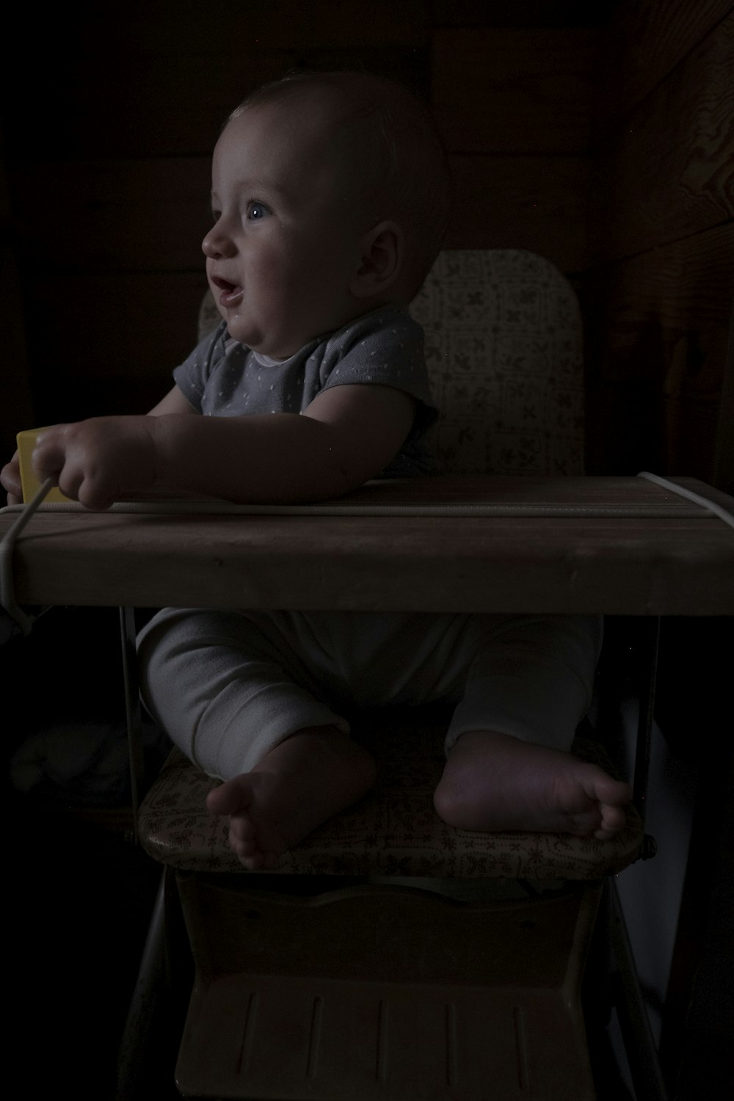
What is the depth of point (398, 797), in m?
0.600
